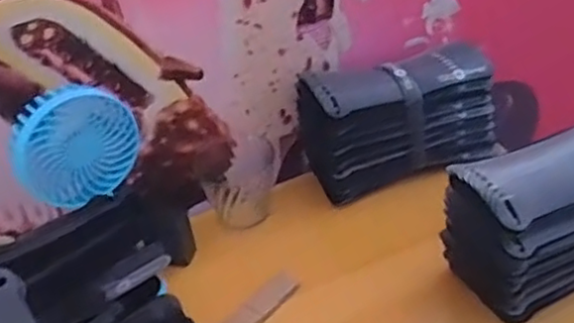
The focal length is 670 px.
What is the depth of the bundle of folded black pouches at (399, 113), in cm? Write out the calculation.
Endpoints: (302, 143), (494, 104)
Actual size ≈ 21.3 cm
Size in the image = sqrt((494 - 302)^2 + (143 - 104)^2) = 196 px
Depth = focal length * actual size / size in the image = 670 * 21.3 / 196 = 72.8 cm
